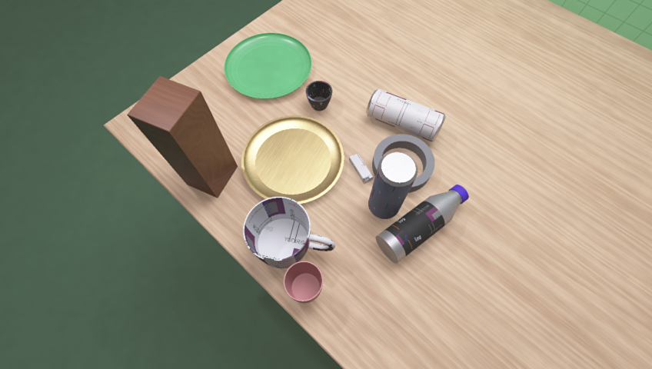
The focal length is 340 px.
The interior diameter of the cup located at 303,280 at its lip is 5.0 centimetres.
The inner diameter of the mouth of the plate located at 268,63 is 17.4 centimetres.
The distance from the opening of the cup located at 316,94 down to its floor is 3.4 centimetres.
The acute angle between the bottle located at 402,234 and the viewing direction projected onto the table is 54 degrees.
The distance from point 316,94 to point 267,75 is 11.6 centimetres.
